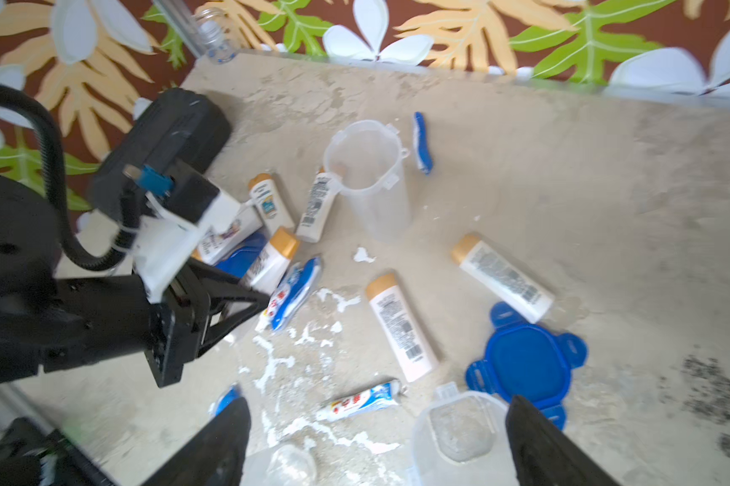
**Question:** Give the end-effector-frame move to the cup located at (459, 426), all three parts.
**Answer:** right by 3.6 in; down by 8.3 in; forward by 5.4 in

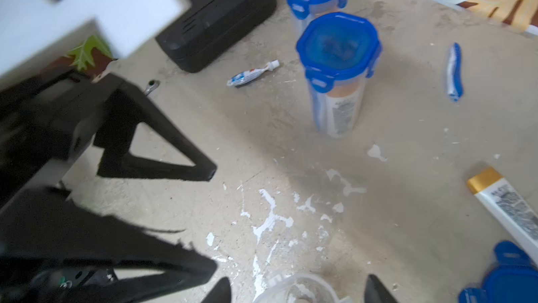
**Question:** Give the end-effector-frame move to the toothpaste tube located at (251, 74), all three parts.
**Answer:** left by 3.4 in; up by 1.3 in; forward by 14.6 in

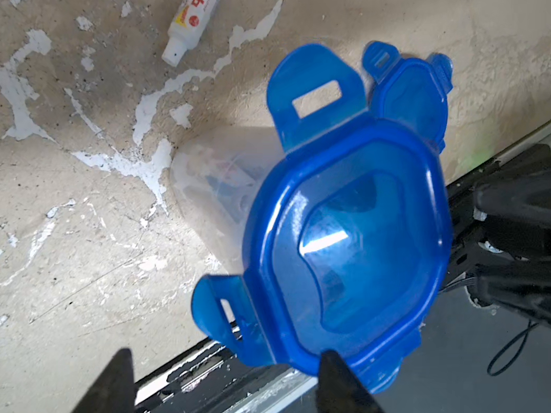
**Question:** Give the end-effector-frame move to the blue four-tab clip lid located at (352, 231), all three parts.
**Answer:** right by 1.6 in; up by 0.8 in; forward by 1.3 in

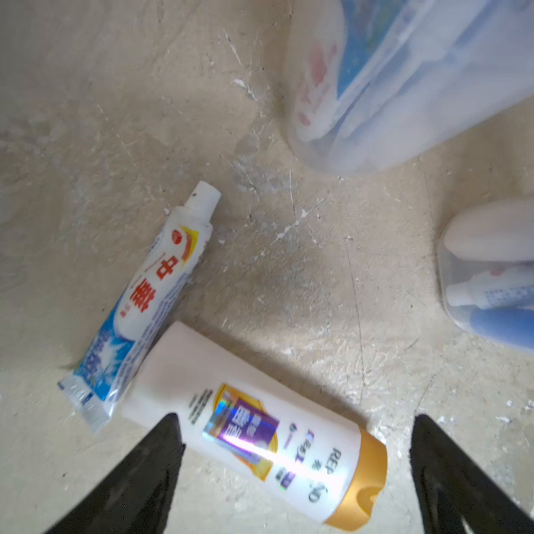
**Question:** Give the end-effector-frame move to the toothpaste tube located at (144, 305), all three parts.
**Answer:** left by 2.4 in; up by 0.7 in; forward by 1.5 in

